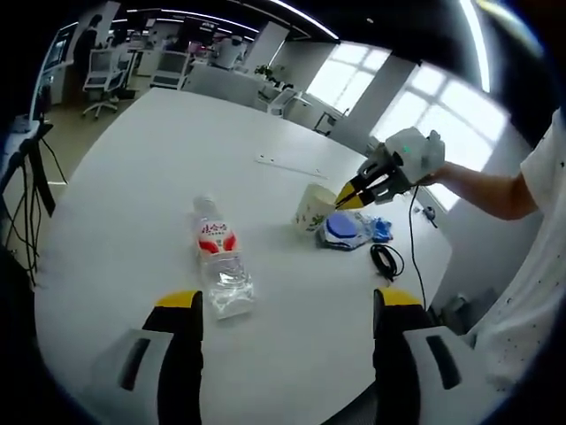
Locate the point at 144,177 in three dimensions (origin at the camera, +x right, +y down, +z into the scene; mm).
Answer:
(-265, -61, 265)

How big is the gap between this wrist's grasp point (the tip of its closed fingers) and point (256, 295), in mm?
135

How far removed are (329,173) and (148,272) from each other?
26.41 inches

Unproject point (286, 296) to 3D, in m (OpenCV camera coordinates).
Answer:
(-0.002, 0.127, 0.256)

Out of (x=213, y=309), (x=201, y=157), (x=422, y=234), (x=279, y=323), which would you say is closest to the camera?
(x=213, y=309)

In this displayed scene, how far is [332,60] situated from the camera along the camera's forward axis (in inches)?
130.19

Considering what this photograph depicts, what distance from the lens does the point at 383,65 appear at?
2265 millimetres

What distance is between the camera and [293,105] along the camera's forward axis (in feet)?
10.024

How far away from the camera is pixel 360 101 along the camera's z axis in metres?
2.771

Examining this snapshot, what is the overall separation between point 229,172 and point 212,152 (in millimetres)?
84

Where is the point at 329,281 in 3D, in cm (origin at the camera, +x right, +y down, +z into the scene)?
(7.5, 12.8, 31.6)

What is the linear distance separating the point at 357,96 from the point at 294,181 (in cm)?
345.8

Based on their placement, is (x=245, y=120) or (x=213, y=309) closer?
(x=213, y=309)

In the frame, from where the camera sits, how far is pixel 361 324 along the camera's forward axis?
0.272 meters

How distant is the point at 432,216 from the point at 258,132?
1645 millimetres

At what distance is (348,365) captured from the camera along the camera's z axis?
201mm

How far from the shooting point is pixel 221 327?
180 mm

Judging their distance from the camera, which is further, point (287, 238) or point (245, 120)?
point (245, 120)

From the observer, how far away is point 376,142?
2596 mm

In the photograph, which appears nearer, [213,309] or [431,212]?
[213,309]

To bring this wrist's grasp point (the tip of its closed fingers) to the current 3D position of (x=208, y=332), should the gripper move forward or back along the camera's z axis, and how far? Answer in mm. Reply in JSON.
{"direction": "forward", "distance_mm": 42}

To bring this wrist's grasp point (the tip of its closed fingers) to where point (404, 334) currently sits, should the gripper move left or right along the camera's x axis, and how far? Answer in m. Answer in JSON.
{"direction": "right", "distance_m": 0.059}

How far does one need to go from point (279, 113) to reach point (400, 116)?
189.5 cm

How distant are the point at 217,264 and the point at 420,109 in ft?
10.268

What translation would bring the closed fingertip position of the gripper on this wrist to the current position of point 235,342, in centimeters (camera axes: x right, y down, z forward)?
(-5.9, 10.5, 4.9)

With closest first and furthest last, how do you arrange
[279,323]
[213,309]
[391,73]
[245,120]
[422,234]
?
1. [213,309]
2. [279,323]
3. [245,120]
4. [422,234]
5. [391,73]

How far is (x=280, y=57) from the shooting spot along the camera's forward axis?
14.870 feet
